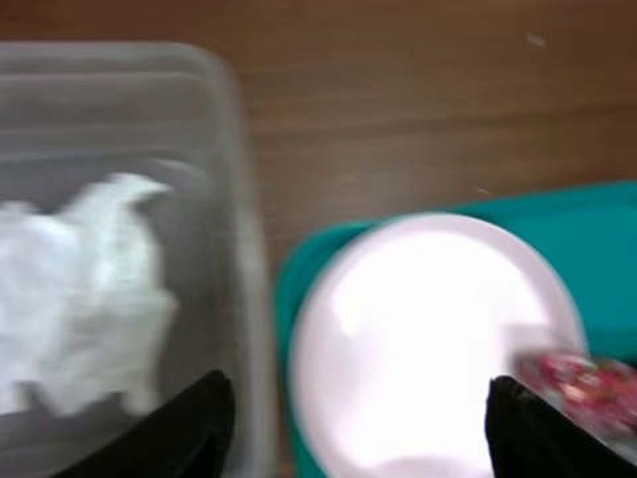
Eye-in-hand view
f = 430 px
Relative to the gripper, how far over to the left or right is the plate seen at (438,298)? Use centimetres.
right by 5.0cm

Forward gap along the gripper's axis between gripper tips and the plate seen at (438,298)? Use centimetres.
about 16.6cm

